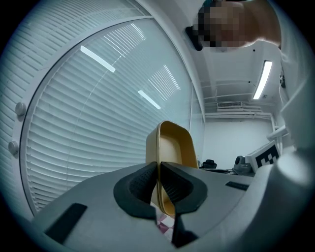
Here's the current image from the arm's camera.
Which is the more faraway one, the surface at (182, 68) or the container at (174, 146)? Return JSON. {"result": "surface at (182, 68)"}
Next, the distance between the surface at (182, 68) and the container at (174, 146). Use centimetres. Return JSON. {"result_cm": 103.5}
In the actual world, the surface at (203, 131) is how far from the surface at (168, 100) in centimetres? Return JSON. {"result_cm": 256.1}
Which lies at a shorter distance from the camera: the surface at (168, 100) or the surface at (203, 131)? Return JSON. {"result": "surface at (168, 100)"}
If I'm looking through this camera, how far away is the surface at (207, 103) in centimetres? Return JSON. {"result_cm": 252.4}
